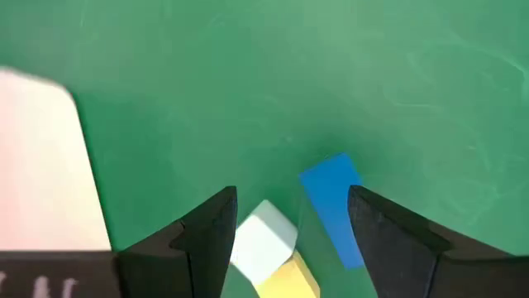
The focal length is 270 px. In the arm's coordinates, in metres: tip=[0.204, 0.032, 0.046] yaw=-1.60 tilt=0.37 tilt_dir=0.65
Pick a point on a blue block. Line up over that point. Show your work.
Blue block: pixel (327, 180)
Spot straight below the gripper: (302, 178)
Offset right in the picture ≈ 0.014 m
Offset up in the picture ≈ 0.000 m
Picture right, in the arm's axes = (cos(yaw), sin(yaw)) = (cos(-1.60), sin(-1.60)) = (-0.029, -1.000)
Picture up, in the arm's axes = (-sin(yaw), cos(yaw)) = (1.000, -0.029)
Move = offset right × picture right + offset up × picture up = 0.014 × (-0.029, -1.000) + 0.000 × (1.000, -0.029) = (0.000, -0.014) m
Goal = tip + move = (0.204, 0.032) + (0.000, -0.014) = (0.204, 0.018) m
Distance to move = √(0.000² + (-0.014)²) = 0.014 m
Lined up before the move (within 0.02 m)? 0.014 < 0.02, so yes
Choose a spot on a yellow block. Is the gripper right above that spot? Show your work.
Yellow block: pixel (291, 284)
Spot straight below the gripper: (302, 178)
Offset right in the picture ≈ -0.004 m
Offset up in the picture ≈ -0.058 m
Picture right, in the arm's axes = (cos(yaw), sin(yaw)) = (cos(-1.60), sin(-1.60)) = (-0.029, -1.000)
Picture up, in the arm's axes = (-sin(yaw), cos(yaw)) = (1.000, -0.029)
Move = offset right × picture right + offset up × picture up = -0.004 × (-0.029, -1.000) + (-0.058) × (1.000, -0.029) = (-0.058, 0.006) m
Goal = tip + move = (0.204, 0.032) + (-0.058, 0.006) = (0.146, 0.038) m
Distance to move = √((-0.058)² + 0.006²) = 0.058 m
Lined up (within 0.02 m)? 0.058 ≥ 0.02, so no
